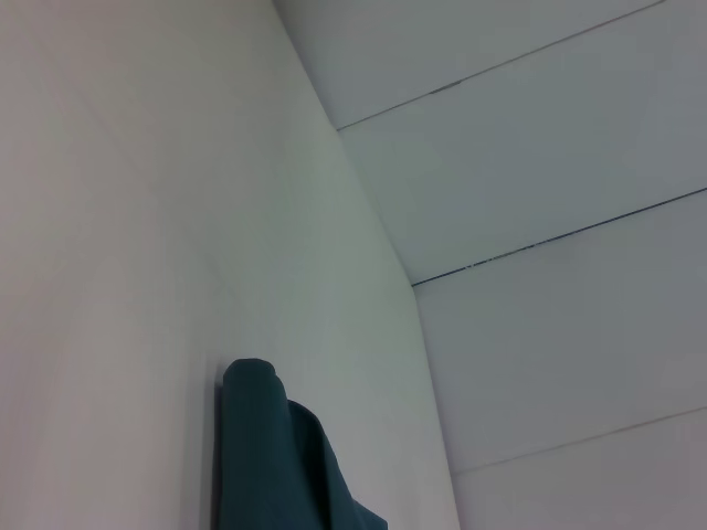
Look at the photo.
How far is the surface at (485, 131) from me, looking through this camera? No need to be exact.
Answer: 41 inches
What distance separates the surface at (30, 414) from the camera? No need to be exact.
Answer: 9 inches
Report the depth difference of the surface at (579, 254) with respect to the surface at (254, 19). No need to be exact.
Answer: 16 inches
